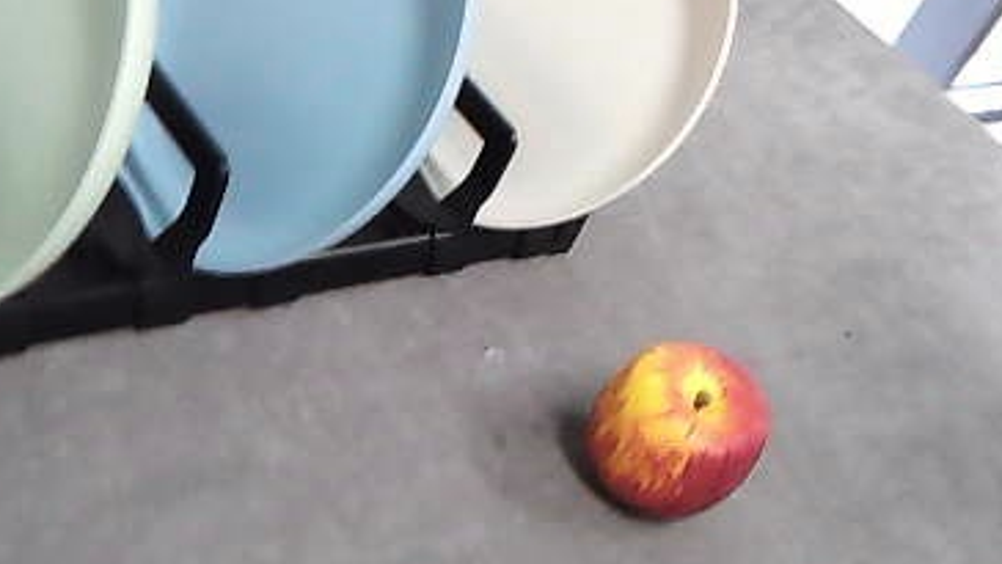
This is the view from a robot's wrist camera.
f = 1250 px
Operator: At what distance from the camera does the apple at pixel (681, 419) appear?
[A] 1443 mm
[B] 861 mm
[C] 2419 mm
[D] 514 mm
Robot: [D] 514 mm
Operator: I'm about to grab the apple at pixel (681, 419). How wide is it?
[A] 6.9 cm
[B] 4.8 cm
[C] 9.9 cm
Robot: [A] 6.9 cm
